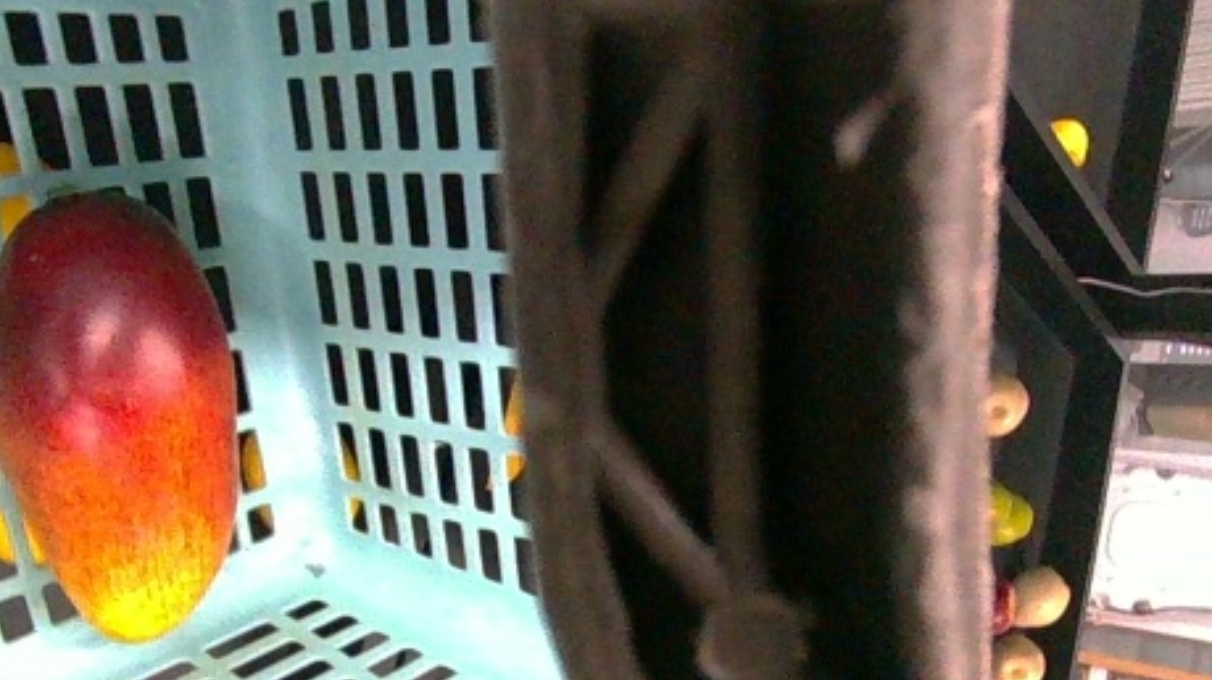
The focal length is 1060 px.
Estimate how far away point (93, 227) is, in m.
0.255
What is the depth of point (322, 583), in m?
0.359
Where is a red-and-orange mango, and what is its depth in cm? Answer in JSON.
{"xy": [106, 417], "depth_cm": 25.2}
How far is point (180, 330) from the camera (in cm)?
26.3
